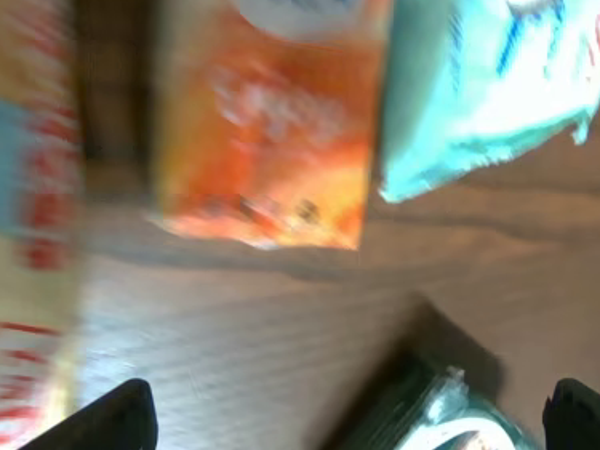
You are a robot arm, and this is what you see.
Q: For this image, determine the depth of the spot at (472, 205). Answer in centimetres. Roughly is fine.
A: 18 centimeters
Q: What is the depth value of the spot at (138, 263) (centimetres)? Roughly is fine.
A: 14 centimeters
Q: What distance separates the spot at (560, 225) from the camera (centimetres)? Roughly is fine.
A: 20 centimeters
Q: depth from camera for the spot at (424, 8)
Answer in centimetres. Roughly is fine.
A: 12 centimeters
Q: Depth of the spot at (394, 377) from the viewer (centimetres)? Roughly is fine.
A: 18 centimeters
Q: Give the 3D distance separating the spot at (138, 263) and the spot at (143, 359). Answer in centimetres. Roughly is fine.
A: 3 centimeters
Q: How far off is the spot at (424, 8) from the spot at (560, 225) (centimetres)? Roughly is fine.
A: 12 centimeters
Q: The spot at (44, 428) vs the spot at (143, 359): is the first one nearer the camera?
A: Yes
